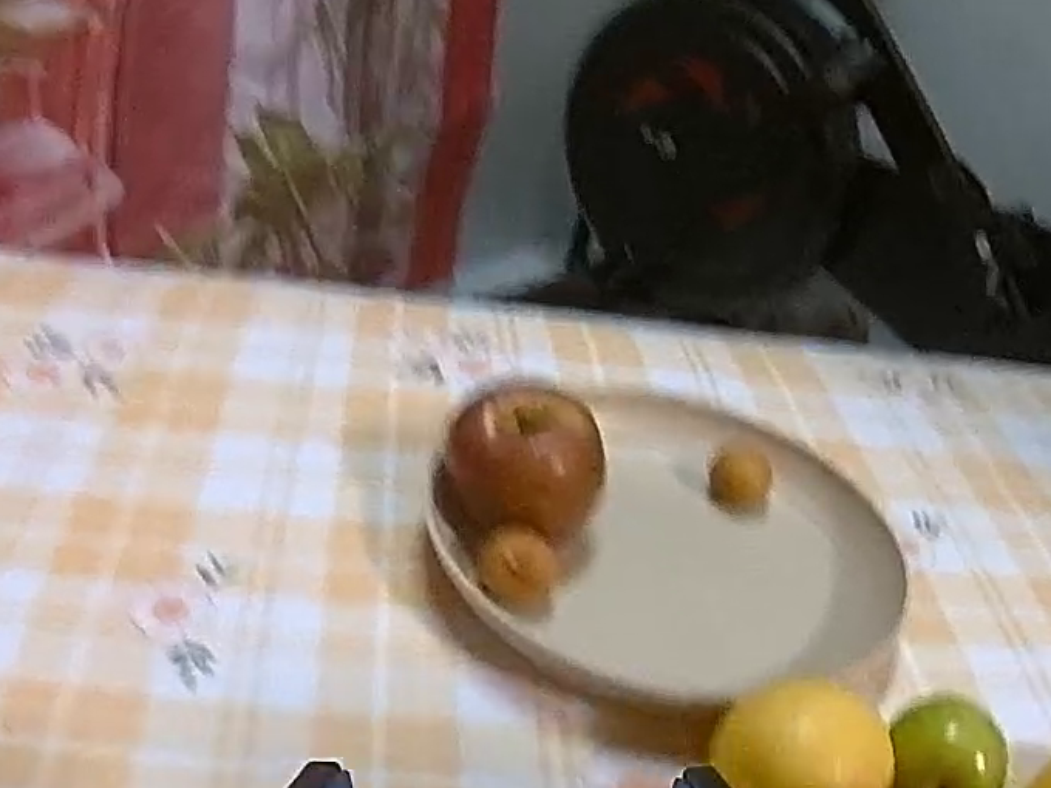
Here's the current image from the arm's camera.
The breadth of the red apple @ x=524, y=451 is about 2.4 inches.
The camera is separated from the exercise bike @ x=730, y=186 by 59.4 inches.
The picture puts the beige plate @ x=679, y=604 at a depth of 17.7 inches.
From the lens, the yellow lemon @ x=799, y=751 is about 13.1 inches away.
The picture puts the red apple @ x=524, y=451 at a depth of 16.8 inches.
